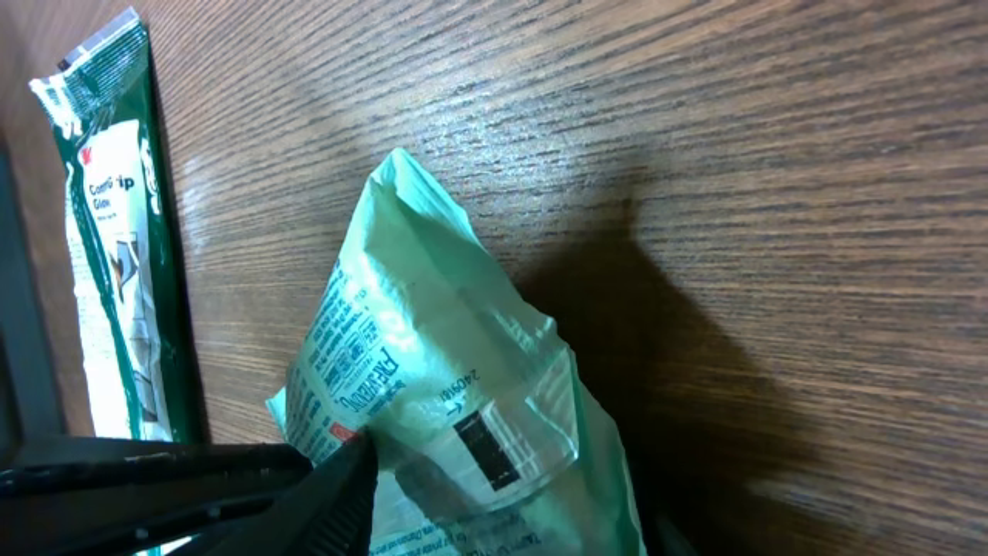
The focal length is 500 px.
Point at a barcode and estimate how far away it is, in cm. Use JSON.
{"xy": [491, 461], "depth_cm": 6.9}
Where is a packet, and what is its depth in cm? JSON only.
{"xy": [434, 365], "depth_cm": 7.2}
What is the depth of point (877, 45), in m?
0.065
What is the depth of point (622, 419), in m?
0.096
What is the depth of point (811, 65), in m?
0.070
